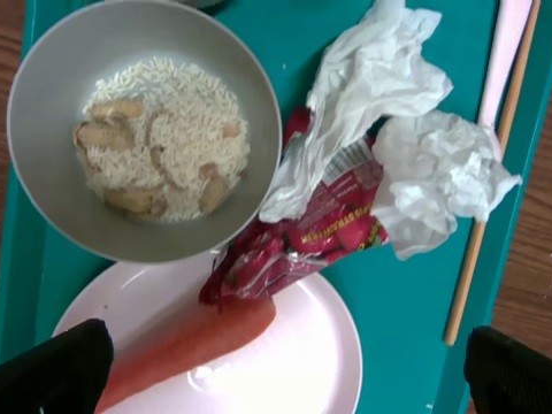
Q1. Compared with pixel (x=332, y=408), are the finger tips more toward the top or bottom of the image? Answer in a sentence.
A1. The finger tips are closer to the top edge than pixel (x=332, y=408).

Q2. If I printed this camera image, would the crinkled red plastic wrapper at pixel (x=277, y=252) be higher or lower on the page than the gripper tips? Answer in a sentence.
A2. The crinkled red plastic wrapper at pixel (x=277, y=252) is higher in the camera image.

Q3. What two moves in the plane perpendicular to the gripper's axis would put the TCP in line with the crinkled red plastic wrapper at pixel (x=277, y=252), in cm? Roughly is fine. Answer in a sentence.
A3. The sideways and vertical offset from the gripper's axis to the crinkled red plastic wrapper at pixel (x=277, y=252) is 1 cm to the left and 3 cm down.

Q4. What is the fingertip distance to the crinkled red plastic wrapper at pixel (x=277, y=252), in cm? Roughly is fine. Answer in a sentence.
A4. From the fingertips, the distance to the crinkled red plastic wrapper at pixel (x=277, y=252) comes to 9 cm.

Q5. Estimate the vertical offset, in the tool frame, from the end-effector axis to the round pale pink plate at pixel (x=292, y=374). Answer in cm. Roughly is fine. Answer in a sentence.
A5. The up/down move of the end effector in its own frame that lines it up with the round pale pink plate at pixel (x=292, y=374) is 14 cm down.

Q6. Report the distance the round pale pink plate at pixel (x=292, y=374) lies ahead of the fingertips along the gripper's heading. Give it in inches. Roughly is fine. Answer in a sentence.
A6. Only counting the approach direction, the round pale pink plate at pixel (x=292, y=374) is forward of the fingertip plane by 4 in.

